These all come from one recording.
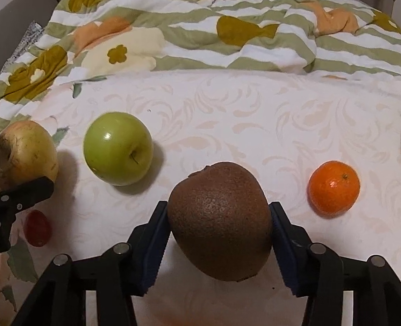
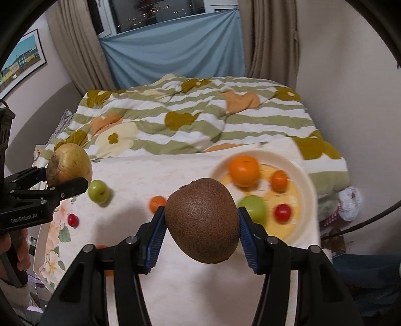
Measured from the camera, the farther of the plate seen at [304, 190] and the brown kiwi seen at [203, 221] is the plate.
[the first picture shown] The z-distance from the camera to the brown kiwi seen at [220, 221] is 92 mm.
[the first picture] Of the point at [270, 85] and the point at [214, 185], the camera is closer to the point at [214, 185].
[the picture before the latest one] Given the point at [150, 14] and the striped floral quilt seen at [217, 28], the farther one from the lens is the point at [150, 14].
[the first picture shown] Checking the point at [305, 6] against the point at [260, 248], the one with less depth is the point at [260, 248].
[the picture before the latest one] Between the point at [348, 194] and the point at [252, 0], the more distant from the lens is the point at [252, 0].
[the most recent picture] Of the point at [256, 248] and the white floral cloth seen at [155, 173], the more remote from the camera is the white floral cloth seen at [155, 173].
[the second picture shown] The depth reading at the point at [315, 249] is 57 mm.
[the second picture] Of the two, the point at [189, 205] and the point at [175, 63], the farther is the point at [175, 63].
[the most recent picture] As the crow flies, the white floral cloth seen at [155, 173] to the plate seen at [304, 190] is 305 mm.
